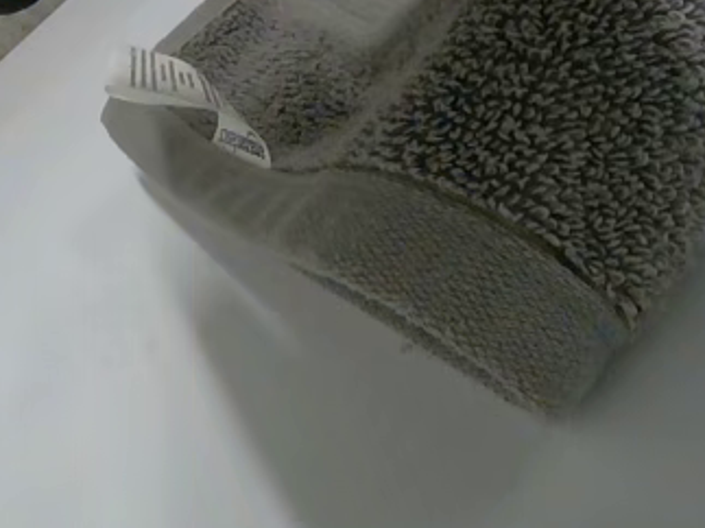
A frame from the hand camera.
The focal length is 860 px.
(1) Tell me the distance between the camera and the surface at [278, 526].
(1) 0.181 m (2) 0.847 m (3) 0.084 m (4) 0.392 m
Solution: 1
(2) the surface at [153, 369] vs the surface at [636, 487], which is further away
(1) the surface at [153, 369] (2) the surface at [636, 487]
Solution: 1
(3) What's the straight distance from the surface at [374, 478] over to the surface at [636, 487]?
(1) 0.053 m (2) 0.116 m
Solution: 1
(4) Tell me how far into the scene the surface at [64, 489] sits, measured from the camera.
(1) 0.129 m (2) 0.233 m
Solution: 2
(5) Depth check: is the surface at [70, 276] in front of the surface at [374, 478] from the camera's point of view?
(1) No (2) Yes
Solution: 1
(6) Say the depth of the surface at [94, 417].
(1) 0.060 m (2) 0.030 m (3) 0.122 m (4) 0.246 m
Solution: 4
